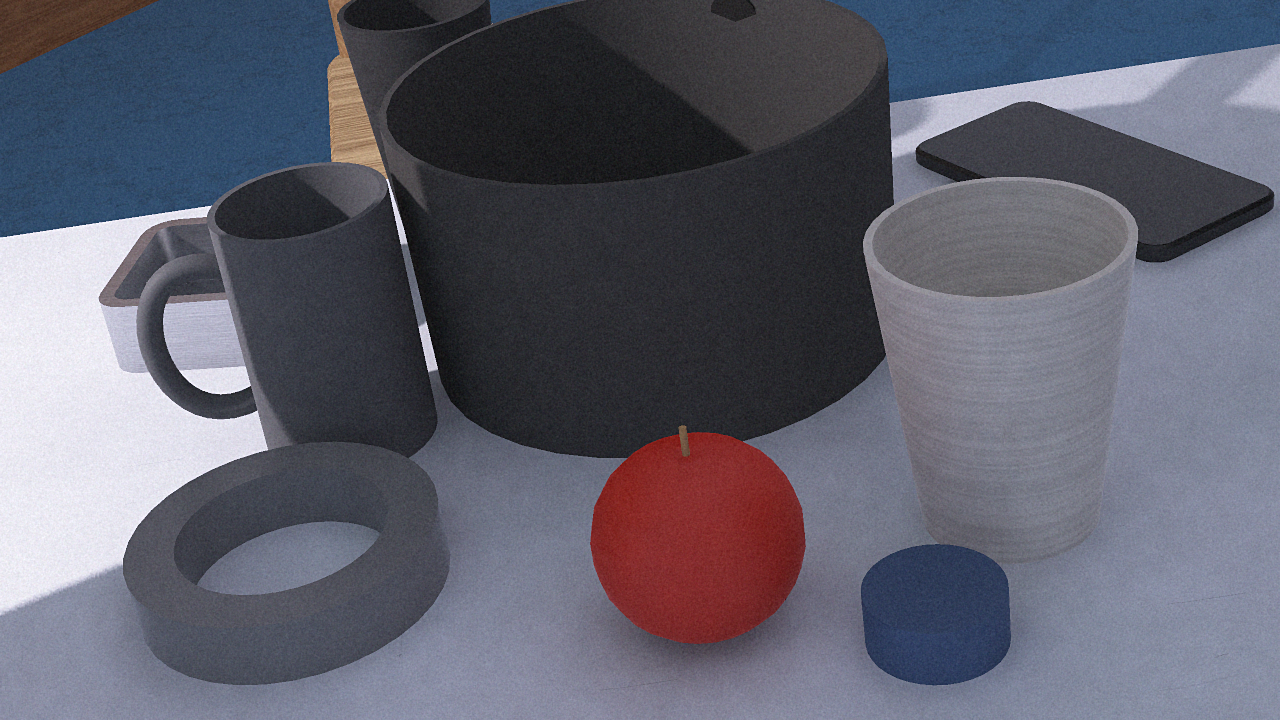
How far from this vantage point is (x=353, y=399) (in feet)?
2.405

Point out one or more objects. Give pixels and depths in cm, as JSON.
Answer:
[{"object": "phone", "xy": [1106, 163], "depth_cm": 88.2}]

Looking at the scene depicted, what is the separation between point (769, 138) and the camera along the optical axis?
0.860 meters

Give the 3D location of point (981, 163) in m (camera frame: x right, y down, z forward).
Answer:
(0.158, -0.091, 0.899)

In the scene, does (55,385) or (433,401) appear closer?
(433,401)

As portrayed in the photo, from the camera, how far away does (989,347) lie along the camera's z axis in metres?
0.596

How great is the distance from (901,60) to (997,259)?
257.6 cm

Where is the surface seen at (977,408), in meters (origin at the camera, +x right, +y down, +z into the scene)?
(0.106, 0.015, 0.612)

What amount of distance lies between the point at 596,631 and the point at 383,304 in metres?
0.159

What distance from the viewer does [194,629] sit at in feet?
2.097

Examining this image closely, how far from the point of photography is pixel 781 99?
0.846 metres

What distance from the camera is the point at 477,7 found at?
859mm

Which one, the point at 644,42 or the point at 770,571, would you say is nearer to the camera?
the point at 770,571

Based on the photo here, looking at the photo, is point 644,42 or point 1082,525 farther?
point 644,42

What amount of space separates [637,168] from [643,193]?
0.686ft

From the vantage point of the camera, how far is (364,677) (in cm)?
64.2

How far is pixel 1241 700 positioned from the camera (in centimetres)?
57.8

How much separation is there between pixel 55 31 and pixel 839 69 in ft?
10.705
